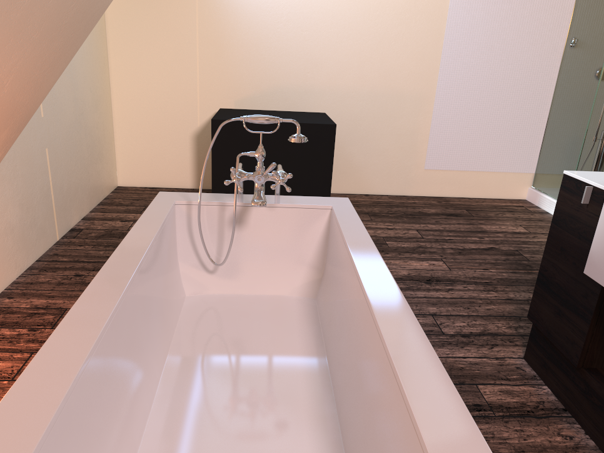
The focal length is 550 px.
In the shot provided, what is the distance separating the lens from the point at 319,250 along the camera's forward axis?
7.44 feet

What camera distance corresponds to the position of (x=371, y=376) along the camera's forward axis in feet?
4.25

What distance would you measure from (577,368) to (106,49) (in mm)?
4266

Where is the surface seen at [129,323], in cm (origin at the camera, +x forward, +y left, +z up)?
(141, 44, -25)

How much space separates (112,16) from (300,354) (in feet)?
12.8

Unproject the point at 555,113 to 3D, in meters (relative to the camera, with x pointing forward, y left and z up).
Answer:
(5.00, -2.26, 1.01)

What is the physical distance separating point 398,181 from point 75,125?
112 inches

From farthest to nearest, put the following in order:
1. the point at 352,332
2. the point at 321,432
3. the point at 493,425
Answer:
1. the point at 493,425
2. the point at 352,332
3. the point at 321,432

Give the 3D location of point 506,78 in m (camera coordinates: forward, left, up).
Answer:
(5.00, -1.81, 1.31)

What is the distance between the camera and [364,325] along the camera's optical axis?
1.41 metres

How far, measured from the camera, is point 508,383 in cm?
225

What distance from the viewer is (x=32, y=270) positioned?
311cm

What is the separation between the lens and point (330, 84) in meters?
4.93

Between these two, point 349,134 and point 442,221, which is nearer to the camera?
point 442,221

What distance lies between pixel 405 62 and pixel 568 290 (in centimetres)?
329

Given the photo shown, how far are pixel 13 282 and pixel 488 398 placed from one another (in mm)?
2441

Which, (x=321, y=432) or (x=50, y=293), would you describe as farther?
(x=50, y=293)

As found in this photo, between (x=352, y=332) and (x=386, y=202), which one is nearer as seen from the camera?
(x=352, y=332)

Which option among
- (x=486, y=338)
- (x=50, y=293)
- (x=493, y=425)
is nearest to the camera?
(x=493, y=425)

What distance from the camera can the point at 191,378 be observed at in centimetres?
166

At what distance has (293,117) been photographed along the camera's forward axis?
4.25 metres

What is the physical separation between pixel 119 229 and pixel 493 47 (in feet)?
11.5

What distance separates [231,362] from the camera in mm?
1756
